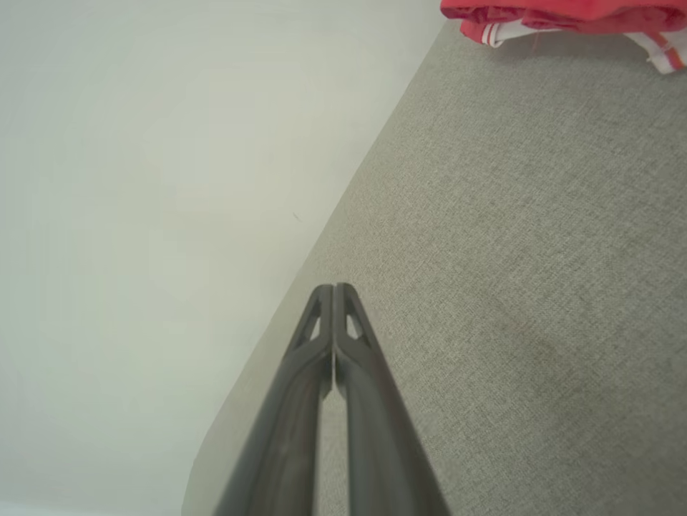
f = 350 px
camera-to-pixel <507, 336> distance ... 170 millimetres
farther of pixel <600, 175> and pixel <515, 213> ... pixel <515, 213>
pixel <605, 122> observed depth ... 171 millimetres
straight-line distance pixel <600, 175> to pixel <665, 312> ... 72 millimetres
